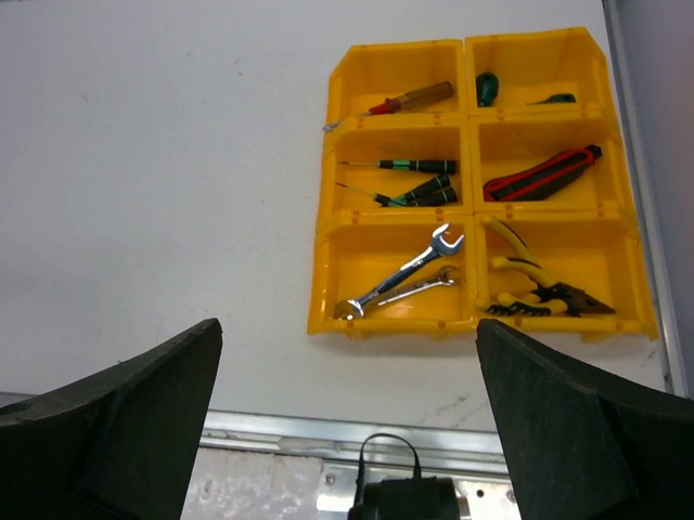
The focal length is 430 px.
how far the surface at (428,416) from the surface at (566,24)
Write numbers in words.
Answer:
Fifty-seven centimetres.
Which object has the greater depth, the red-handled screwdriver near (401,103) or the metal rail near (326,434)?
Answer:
The red-handled screwdriver.
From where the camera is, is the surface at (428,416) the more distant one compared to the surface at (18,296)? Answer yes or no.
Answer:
No.
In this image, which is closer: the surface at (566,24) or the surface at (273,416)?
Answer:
The surface at (273,416).
